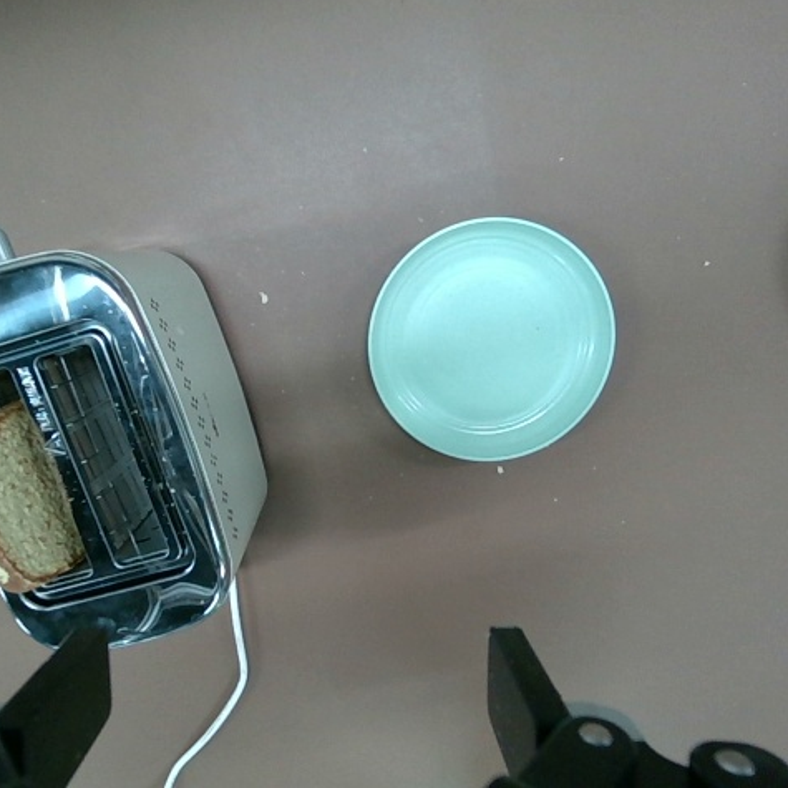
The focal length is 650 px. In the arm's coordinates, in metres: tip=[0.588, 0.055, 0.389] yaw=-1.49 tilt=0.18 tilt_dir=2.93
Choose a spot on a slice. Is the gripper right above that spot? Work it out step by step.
Slice: pixel (7, 496)
Going straight down, the gripper lands at: (353, 351)
Offset right in the image: about -0.193 m
Offset up in the image: about -0.045 m
Image right, in the arm's axes = (cos(yaw), sin(yaw)) = (cos(-1.49), sin(-1.49)) = (0.081, -0.997)
Image up, in the arm's axes = (-sin(yaw), cos(yaw)) = (0.997, 0.081)
Move = offset right * image right + offset up * image up = -0.193 * (0.081, -0.997) + (-0.045) * (0.997, 0.081) = (-0.060, 0.189) m
Goal = tip + move = (0.588, 0.055) + (-0.060, 0.189) = (0.528, 0.244) m
Length of the move = sqrt((-0.060)^2 + 0.189^2) = 0.198 m
Lined up (within 0.02 m)? 0.198 >= 0.02, so no
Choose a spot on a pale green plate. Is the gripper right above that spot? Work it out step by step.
Pale green plate: pixel (493, 330)
Going straight down, the gripper lands at: (353, 351)
Offset right in the image: about 0.117 m
Offset up in the image: about 0.018 m
Image right, in the arm's axes = (cos(yaw), sin(yaw)) = (cos(-1.49), sin(-1.49)) = (0.081, -0.997)
Image up, in the arm's axes = (-sin(yaw), cos(yaw)) = (0.997, 0.081)
Move = offset right * image right + offset up * image up = 0.117 * (0.081, -0.997) + 0.018 * (0.997, 0.081) = (0.027, -0.115) m
Goal = tip + move = (0.588, 0.055) + (0.027, -0.115) = (0.615, -0.060) m
Length of the move = sqrt(0.027^2 + (-0.115)^2) = 0.118 m
Lined up (within 0.02 m)? 0.118 >= 0.02, so no
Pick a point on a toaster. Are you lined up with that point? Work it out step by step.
Toaster: pixel (107, 344)
Going straight down, the gripper lands at: (353, 351)
Offset right in the image: about -0.135 m
Offset up in the image: about 0.040 m
Image right, in the arm's axes = (cos(yaw), sin(yaw)) = (cos(-1.49), sin(-1.49)) = (0.081, -0.997)
Image up, in the arm's axes = (-sin(yaw), cos(yaw)) = (0.997, 0.081)
Move = offset right * image right + offset up * image up = -0.135 * (0.081, -0.997) + 0.040 * (0.997, 0.081) = (0.029, 0.138) m
Goal = tip + move = (0.588, 0.055) + (0.029, 0.138) = (0.617, 0.193) m
Length of the move = sqrt(0.029^2 + 0.138^2) = 0.141 m
Lined up (within 0.02 m)? 0.141 >= 0.02, so no
